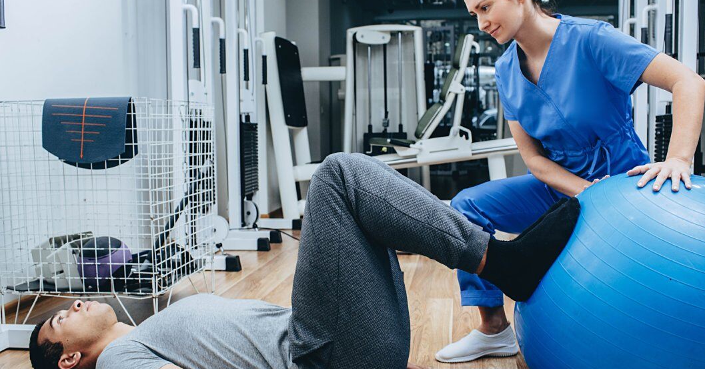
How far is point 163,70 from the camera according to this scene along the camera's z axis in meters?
3.11

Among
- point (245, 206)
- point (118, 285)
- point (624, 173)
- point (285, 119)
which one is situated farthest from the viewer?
point (285, 119)

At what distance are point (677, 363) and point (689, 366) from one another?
0.02 metres

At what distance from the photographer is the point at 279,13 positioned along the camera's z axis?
5.15 metres

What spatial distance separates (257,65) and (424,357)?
9.14 ft

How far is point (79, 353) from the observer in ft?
4.05

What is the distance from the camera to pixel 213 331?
3.85 feet

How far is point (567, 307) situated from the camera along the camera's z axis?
1065mm

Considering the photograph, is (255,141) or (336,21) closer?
(255,141)

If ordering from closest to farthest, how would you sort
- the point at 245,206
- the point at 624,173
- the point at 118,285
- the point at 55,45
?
1. the point at 624,173
2. the point at 118,285
3. the point at 55,45
4. the point at 245,206

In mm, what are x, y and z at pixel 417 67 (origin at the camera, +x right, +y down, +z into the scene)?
(486, -882, 4598)

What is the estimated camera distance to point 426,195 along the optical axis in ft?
3.69

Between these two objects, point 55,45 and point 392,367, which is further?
point 55,45

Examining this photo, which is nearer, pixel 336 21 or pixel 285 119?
pixel 285 119

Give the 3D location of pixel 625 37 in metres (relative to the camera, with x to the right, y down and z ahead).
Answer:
(0.60, -0.33, 1.35)

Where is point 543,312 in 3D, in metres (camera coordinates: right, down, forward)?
(0.35, 0.23, 1.12)

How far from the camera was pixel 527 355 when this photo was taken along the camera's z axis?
1.22 m

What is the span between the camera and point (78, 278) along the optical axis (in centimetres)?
182

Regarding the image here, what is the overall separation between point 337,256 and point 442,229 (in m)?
0.19

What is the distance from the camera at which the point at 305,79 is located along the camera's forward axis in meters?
4.46

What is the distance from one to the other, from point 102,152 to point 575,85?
4.08 feet

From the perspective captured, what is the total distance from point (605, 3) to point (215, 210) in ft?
24.7

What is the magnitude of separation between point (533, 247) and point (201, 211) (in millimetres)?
1665
